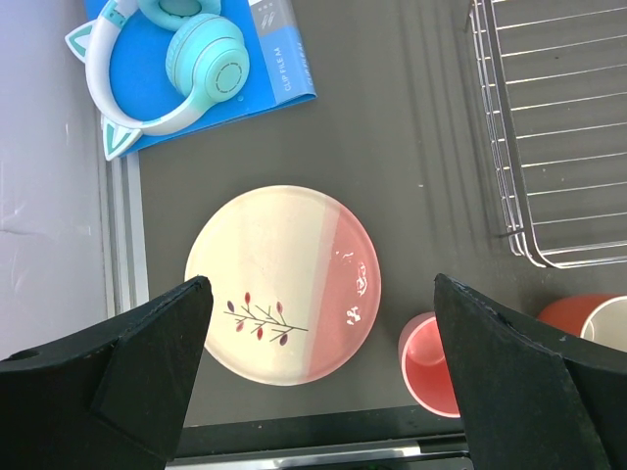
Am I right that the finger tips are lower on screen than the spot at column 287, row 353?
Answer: nope
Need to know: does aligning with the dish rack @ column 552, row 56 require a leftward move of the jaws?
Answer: nope
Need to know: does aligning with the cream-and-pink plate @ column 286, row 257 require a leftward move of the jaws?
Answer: yep
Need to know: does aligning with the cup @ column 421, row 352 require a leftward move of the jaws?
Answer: nope
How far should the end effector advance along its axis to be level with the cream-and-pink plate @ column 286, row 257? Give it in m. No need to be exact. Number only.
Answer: 0.17
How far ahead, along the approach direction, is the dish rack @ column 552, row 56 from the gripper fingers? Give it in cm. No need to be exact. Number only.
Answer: 34
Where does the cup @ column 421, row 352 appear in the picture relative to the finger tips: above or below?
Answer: below
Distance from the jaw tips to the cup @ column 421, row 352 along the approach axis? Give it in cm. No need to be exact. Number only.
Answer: 8
